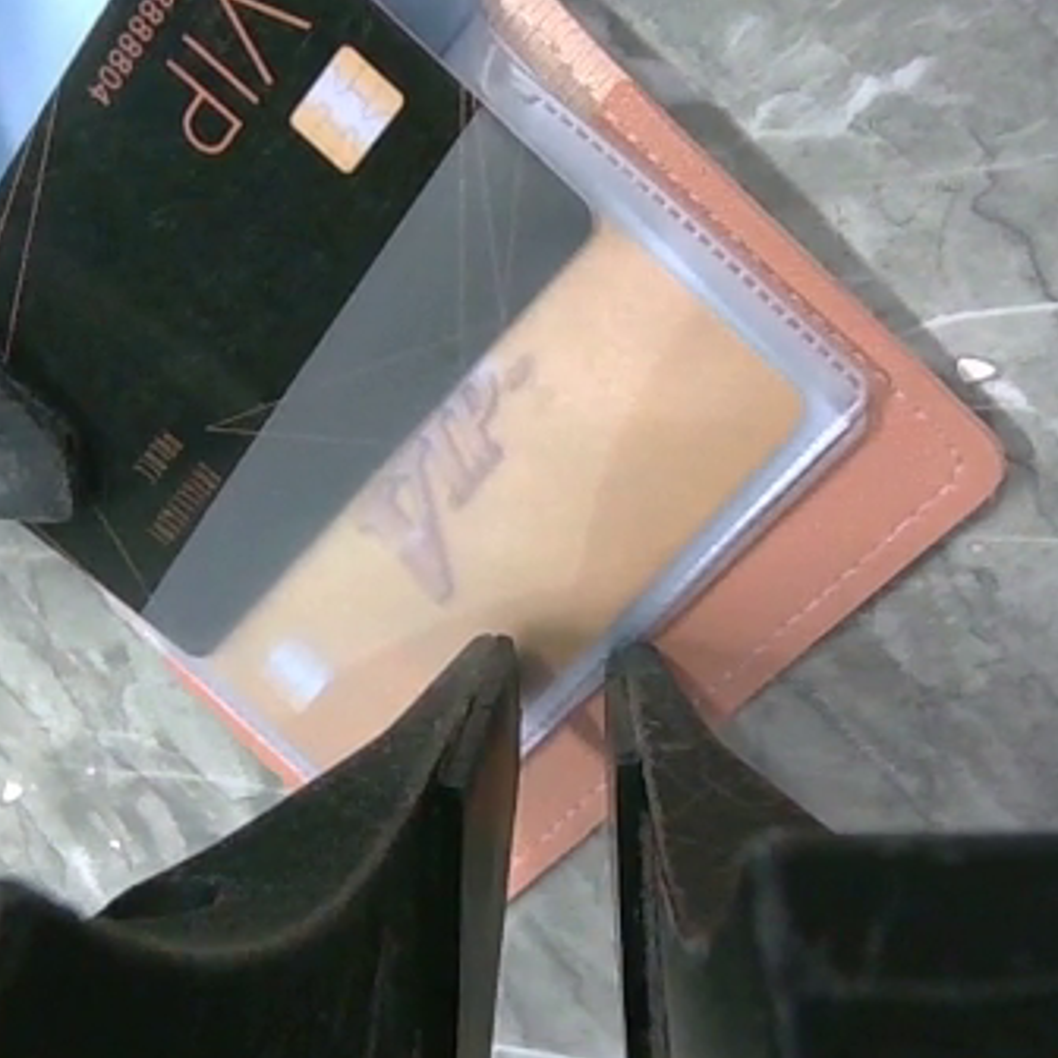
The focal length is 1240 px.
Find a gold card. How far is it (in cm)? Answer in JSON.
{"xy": [618, 417], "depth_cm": 14.2}
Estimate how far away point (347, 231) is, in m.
0.139
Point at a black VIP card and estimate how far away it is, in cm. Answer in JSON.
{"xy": [253, 149], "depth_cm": 13.6}
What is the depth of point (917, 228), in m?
0.130
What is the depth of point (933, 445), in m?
0.134
